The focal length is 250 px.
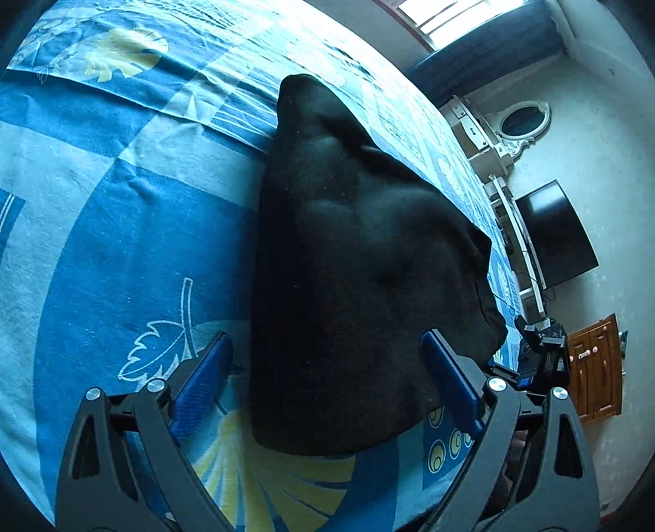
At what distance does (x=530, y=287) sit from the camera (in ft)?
4.606

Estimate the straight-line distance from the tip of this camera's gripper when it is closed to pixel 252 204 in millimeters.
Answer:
87

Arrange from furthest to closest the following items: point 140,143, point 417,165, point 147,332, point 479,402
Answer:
point 417,165 > point 140,143 > point 147,332 > point 479,402

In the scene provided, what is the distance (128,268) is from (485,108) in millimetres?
3674

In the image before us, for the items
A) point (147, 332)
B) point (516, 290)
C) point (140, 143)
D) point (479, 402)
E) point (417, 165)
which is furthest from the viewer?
point (516, 290)

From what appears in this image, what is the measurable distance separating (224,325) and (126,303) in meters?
0.049

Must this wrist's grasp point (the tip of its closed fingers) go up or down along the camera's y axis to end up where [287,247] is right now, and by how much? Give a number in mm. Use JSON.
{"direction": "up", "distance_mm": 42}

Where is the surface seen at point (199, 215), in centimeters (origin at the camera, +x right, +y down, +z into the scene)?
(-6.9, -2.7, 12.2)

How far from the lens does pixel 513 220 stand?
1.616m

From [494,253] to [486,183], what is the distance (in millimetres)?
1917

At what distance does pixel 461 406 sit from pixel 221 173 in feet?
0.563

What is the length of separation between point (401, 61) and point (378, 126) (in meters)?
3.038

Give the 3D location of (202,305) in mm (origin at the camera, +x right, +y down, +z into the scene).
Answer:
(-59, 19, 107)

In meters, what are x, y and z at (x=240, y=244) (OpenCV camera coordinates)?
(-0.048, -0.011, 0.133)

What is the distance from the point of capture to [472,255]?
23.8cm

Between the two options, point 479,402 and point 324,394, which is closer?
point 479,402

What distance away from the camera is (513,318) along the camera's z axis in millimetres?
585

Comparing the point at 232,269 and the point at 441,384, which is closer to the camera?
the point at 441,384

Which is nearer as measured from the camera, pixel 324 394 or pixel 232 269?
pixel 324 394

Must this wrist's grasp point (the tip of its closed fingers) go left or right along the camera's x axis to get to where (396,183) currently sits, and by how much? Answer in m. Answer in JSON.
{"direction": "right", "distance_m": 0.058}

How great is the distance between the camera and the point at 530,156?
1813 millimetres

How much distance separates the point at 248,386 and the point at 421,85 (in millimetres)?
3362

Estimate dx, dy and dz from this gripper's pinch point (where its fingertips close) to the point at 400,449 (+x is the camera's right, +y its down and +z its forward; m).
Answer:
(0.056, 0.106, 0.018)

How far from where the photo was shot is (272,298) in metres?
0.108

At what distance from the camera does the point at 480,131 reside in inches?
76.30

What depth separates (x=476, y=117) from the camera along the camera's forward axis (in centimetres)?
228.5

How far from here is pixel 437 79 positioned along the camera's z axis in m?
2.216
